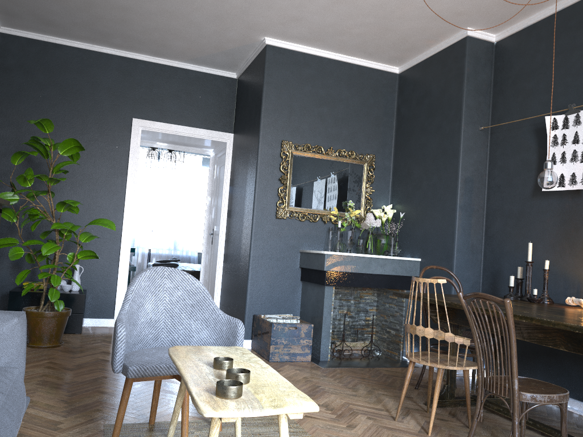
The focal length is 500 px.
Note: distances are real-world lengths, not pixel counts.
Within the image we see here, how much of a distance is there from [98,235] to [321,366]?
9.26ft

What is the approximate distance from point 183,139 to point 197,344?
4.03 meters

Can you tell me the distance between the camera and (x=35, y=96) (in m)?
5.23

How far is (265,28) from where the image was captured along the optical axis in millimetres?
4711

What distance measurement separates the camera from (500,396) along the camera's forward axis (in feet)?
7.48

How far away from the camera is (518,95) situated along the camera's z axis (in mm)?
4200

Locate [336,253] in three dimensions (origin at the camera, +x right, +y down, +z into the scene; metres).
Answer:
(0.40, 0.24, 4.47)

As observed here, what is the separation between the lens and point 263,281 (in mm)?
4865

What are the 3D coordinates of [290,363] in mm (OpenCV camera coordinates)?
(-12, 1160, 4280)

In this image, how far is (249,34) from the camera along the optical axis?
192 inches

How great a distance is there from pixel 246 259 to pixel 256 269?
0.15 meters

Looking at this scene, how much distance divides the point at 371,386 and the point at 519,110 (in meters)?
2.54

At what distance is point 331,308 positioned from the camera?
451 centimetres

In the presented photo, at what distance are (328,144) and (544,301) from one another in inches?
101

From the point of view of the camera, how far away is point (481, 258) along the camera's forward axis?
442 cm

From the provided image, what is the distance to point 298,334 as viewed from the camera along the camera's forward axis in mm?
4353

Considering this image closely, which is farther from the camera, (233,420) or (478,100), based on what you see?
(478,100)

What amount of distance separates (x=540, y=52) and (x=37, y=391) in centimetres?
434

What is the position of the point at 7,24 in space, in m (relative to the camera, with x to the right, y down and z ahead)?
(-2.84, -2.02, 5.05)

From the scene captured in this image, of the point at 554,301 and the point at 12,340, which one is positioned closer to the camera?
the point at 12,340

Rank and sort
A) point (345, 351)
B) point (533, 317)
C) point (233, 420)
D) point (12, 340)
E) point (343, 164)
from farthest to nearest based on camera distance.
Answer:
point (343, 164) > point (345, 351) > point (533, 317) > point (12, 340) > point (233, 420)

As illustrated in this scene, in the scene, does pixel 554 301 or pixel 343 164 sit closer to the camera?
pixel 554 301

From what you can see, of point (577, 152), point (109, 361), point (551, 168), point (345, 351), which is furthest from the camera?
point (345, 351)
